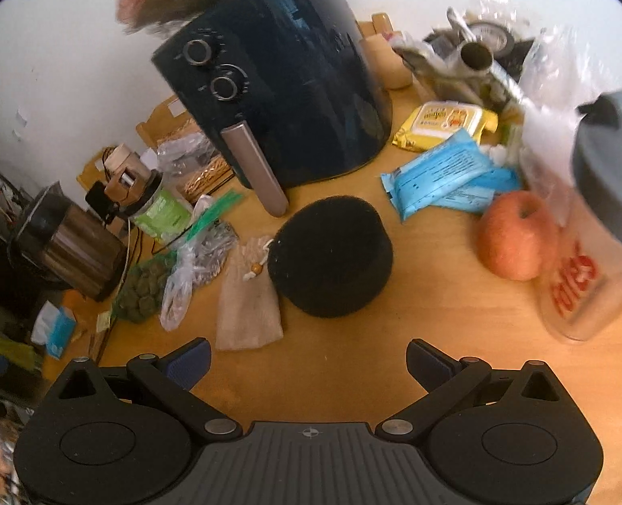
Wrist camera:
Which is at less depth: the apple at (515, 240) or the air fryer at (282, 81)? apple
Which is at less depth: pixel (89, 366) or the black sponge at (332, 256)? pixel (89, 366)
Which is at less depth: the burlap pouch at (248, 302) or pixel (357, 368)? pixel (357, 368)
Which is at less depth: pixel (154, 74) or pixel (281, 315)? pixel (281, 315)
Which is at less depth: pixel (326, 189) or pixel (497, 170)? pixel (497, 170)
